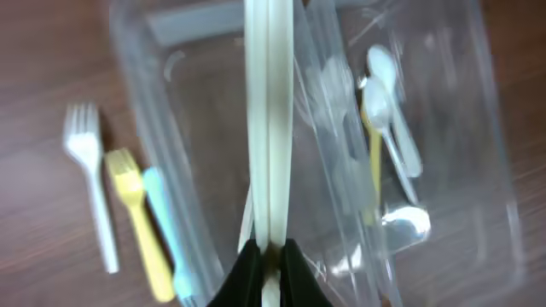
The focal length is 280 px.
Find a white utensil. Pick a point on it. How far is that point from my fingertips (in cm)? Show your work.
Where the fingertips would meet: pixel (270, 252), depth ≈ 9.5 cm
White utensil: pixel (381, 66), depth ≈ 32.6 cm
Ahead = object depth − fingertip depth = 32.6 − 9.5 = 23.1 cm
Right of the fingertips ≈ 12.9 cm
Down from the fingertips ≈ -13.7 cm
Distance = √(ahead² + right² + down²) = √(23.1² + 12.9² + (-13.7)²) = 29.8 cm
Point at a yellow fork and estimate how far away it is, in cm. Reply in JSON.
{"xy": [124, 170], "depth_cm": 27.5}
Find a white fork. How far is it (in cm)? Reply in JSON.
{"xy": [82, 128], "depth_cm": 26.8}
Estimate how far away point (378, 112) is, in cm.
32.9
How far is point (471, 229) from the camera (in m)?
0.364
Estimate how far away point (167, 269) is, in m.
0.284
